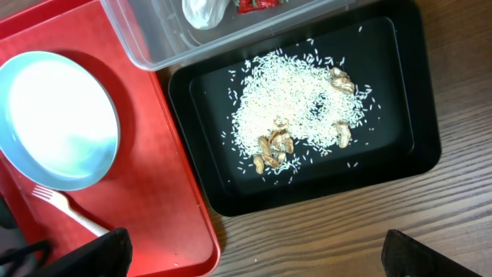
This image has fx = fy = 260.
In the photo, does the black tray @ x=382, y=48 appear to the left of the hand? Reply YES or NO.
NO
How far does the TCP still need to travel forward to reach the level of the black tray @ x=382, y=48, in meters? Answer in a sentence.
Depth-wise, along the approach, the black tray @ x=382, y=48 lies in front of the fingers by 0.241 m.
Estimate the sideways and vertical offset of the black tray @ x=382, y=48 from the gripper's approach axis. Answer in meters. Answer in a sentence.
The alignment correction needed for the black tray @ x=382, y=48 in gripper coordinates is 0.140 m to the right and 0.049 m up.
